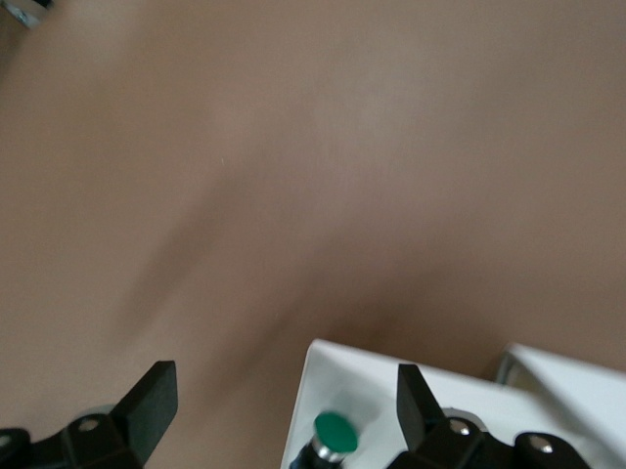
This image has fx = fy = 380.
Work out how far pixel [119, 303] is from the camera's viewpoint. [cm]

Somewhere near 41.2 centimetres.

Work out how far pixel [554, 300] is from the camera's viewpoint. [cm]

Somewhere near 35.9 centimetres.

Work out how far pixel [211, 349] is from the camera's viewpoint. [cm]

Somewhere near 40.4 centimetres.

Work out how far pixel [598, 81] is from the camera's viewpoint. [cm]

Somewhere near 33.4 centimetres.

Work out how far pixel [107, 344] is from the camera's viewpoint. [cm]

Somewhere near 41.8 centimetres.

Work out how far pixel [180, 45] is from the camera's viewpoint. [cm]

Somewhere near 37.5 centimetres.

